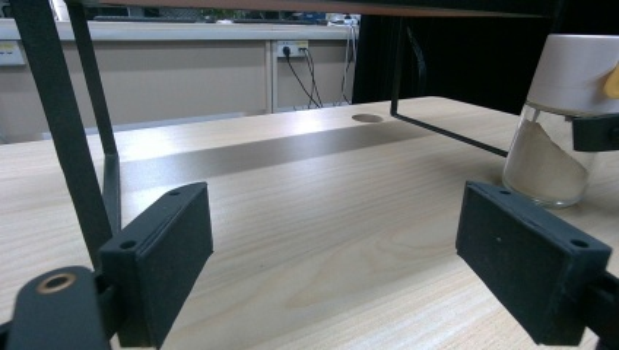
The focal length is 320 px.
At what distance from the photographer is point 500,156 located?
351 mm

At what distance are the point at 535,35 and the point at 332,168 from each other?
0.984 m

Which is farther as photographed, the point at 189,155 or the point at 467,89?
the point at 467,89

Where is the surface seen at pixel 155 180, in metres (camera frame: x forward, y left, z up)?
(0.258, 0.125, -0.004)

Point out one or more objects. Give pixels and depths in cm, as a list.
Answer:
- jar (559, 118): 19.9 cm

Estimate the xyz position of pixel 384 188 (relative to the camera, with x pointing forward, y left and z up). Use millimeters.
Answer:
(265, -64, -12)

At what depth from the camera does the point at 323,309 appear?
5.73 inches

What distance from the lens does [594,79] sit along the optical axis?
0.181 meters

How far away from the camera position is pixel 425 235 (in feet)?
0.672

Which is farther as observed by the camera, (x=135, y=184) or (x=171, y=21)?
(x=171, y=21)

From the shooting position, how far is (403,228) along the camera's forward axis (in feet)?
0.691

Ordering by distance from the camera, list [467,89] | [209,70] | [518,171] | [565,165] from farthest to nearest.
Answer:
[209,70] > [467,89] > [518,171] > [565,165]

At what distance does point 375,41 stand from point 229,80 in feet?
2.081

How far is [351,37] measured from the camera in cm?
151.3

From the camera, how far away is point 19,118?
1122 mm

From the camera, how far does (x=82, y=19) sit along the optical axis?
251 mm

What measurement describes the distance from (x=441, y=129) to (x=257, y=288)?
1.255 ft

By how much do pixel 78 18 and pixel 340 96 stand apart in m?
1.459
